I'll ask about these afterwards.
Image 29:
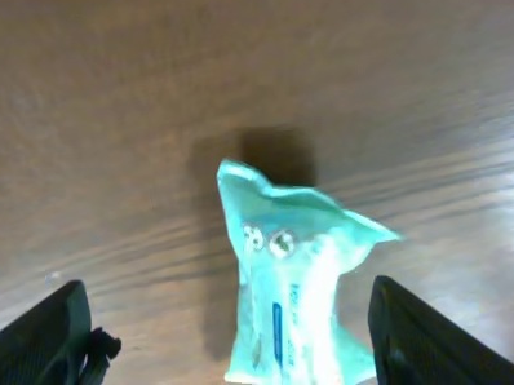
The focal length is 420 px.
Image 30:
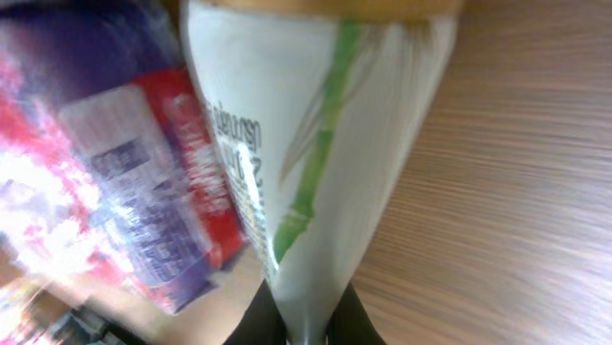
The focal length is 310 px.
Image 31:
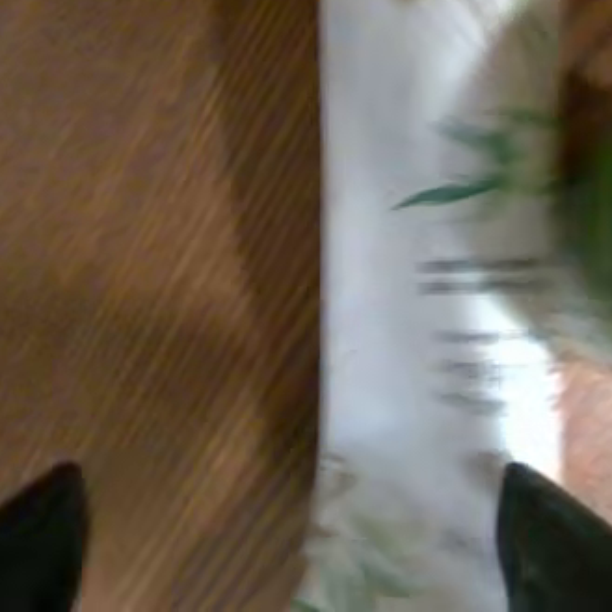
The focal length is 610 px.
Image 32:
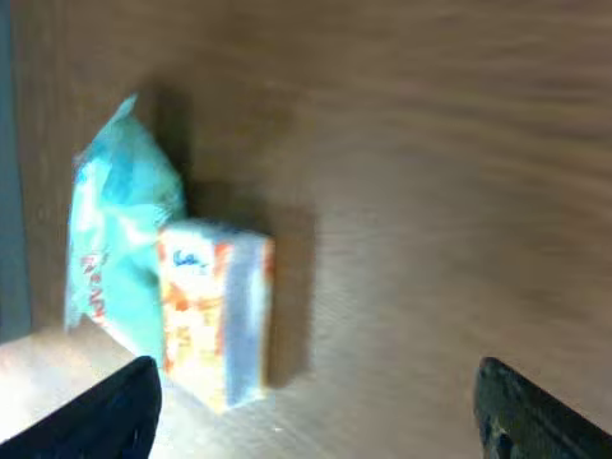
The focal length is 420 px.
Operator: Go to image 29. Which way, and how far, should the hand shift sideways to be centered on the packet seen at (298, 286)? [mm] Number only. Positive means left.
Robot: -29
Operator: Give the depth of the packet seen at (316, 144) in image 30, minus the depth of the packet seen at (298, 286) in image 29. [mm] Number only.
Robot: -103
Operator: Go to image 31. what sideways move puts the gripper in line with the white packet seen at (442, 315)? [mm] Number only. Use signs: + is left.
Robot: -30
